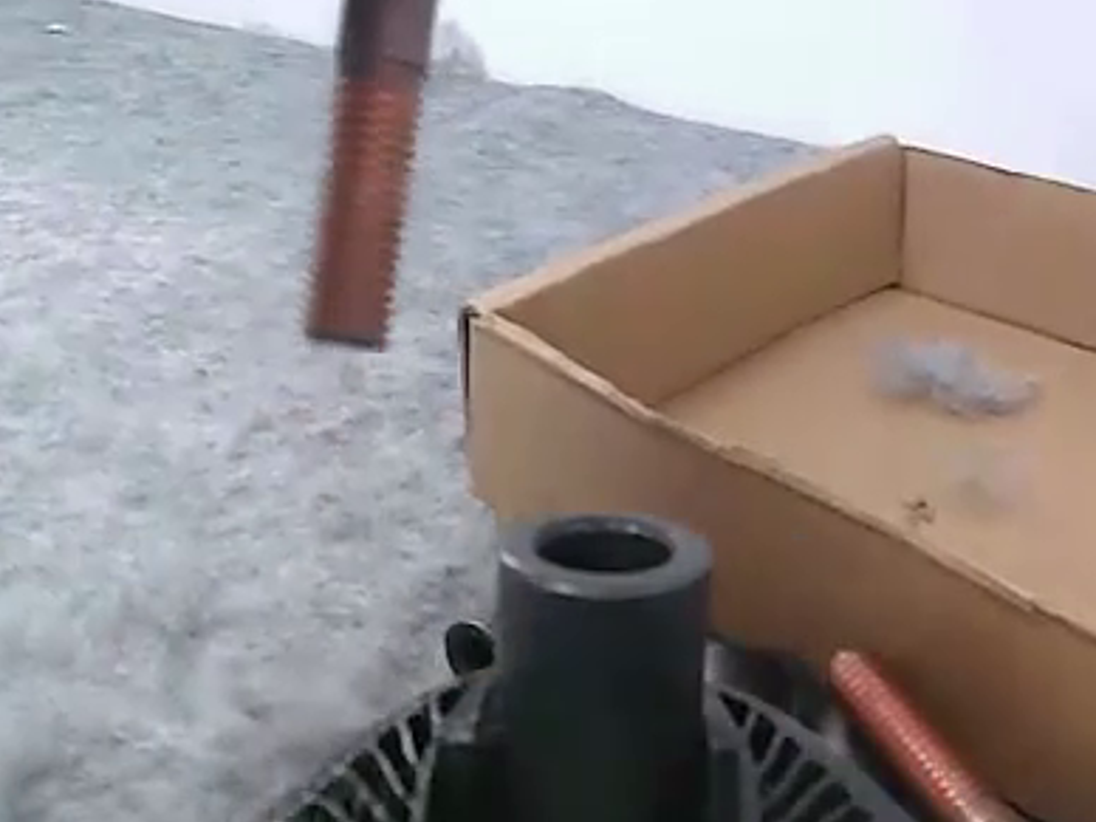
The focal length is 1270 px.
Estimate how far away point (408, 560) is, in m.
0.235
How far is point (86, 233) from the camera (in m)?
0.354
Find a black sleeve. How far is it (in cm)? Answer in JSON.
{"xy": [597, 614], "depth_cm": 10.3}
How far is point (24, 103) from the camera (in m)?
0.441
